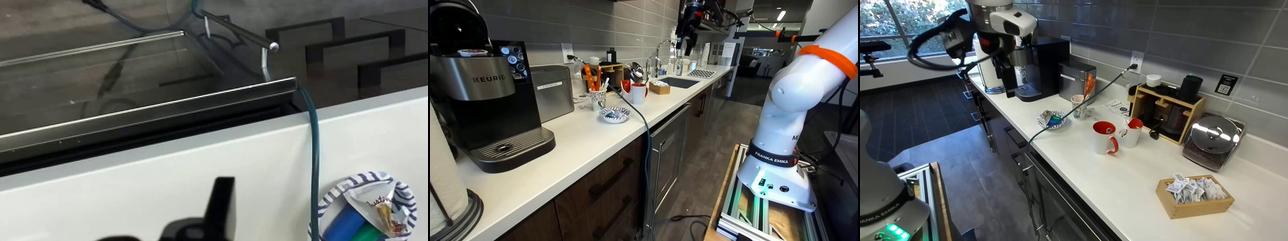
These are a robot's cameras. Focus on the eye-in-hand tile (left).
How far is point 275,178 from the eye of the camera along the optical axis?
49.5cm

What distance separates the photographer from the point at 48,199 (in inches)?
18.08

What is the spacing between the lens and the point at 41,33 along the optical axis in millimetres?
1226

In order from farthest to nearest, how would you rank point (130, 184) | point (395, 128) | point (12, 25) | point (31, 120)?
point (12, 25) > point (31, 120) > point (395, 128) > point (130, 184)

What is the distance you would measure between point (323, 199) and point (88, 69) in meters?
0.600

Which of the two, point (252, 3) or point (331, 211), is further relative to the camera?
point (252, 3)

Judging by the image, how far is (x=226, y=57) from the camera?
79.7 cm

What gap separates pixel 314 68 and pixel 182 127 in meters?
0.347

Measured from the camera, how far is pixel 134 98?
0.589m

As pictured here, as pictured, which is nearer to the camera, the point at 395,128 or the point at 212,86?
the point at 395,128

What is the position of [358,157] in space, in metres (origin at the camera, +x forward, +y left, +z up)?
(0.505, -0.181, -0.045)

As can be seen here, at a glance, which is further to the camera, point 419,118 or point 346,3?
point 346,3

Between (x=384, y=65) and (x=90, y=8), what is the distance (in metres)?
0.870

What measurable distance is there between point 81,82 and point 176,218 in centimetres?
38.9

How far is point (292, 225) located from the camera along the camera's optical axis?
1.713 feet

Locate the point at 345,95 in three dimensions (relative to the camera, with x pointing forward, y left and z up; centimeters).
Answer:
(58.4, -18.8, 3.7)

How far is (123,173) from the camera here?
463mm

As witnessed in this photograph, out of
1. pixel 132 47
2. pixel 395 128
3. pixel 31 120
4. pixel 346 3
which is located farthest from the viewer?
pixel 346 3

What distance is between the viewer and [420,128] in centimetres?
50.9

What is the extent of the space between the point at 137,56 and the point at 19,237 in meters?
0.573

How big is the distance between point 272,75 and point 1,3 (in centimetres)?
90.6

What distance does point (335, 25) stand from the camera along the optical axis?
109.0cm

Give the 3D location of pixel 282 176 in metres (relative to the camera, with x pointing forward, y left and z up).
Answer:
(0.496, -0.083, -0.067)
